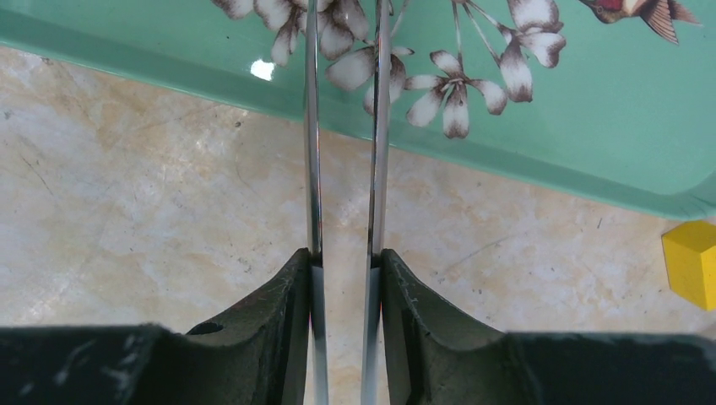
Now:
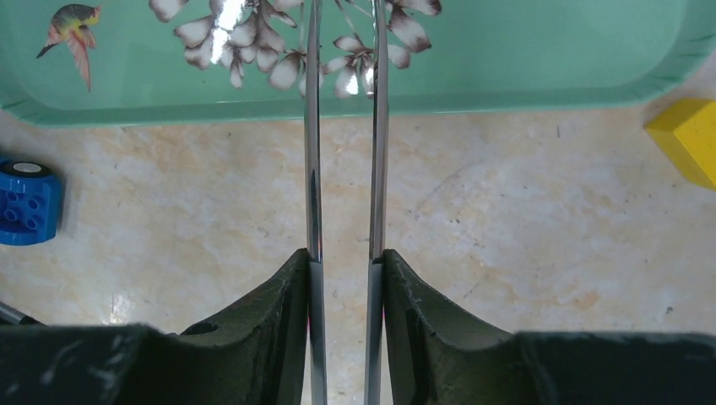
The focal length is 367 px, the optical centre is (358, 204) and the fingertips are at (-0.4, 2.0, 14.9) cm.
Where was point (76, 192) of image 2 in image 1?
out of view
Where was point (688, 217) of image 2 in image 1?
[658, 319]
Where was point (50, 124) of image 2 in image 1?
out of view
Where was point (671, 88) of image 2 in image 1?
[711, 213]
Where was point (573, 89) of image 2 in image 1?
[630, 187]
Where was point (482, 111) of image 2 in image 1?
[544, 185]
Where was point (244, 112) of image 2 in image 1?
[272, 101]
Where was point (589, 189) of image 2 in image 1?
[601, 281]
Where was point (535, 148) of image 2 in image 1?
[575, 234]
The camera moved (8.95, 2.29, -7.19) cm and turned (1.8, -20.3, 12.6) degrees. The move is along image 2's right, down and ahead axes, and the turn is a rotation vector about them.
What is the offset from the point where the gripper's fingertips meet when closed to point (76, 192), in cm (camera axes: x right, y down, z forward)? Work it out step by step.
Match in image 1: out of view, so can't triangulate
Depth by eye: about 27.9 cm
Right of the camera: about -21.8 cm
Down from the camera: about -0.9 cm
From the fingertips = (right, down, depth) - fingertips = (-21.8, -0.9, 27.9) - (-0.4, 2.0, 14.9) = (-21.4, -2.9, 13.0) cm
Would closing now pinch that exact spot? no
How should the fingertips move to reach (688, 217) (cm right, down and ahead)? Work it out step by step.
Match in image 1: (658, 319)
Lens distortion: small
With the camera's turn undone = (658, 319) rotated by (-1.8, 20.3, -12.6) degrees = (1026, 272)
Disparity in x = 1026 - 688 = 338 px
Pixels from centre = 1026 - 358 = 668 px
Depth = (focal length * move right - pixels from centre * move ahead) / disparity = (367 * 8.95 - 668 * (-7.19)) / 338 = (3284.65 - (-4802.92)) / 338 = 8087.57 / 338 = 23.9 cm
Right of the camera: about 21.9 cm
Down from the camera: about 0.8 cm
From the fingertips = (right, down, depth) - fingertips = (21.9, 0.8, 23.9) - (-0.4, 2.0, 14.9) = (22.3, -1.2, 9.0) cm
Would closing now pinch that exact spot? no
